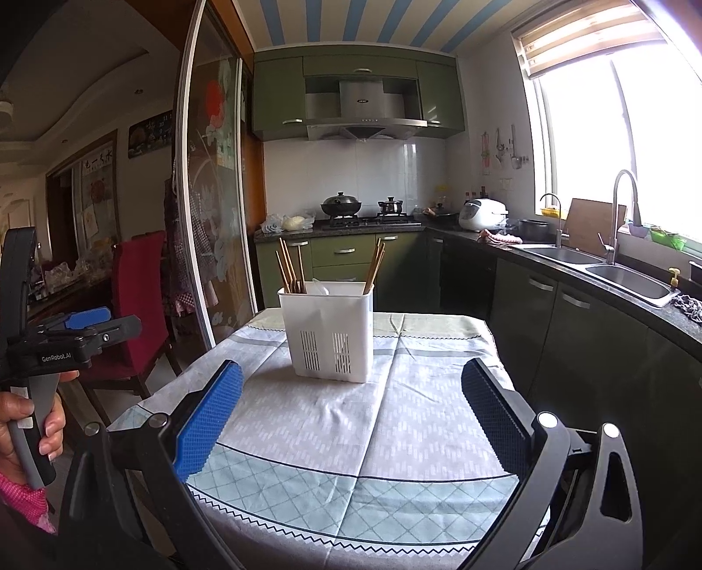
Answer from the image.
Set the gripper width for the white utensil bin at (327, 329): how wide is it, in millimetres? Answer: 141
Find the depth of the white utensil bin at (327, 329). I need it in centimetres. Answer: 41
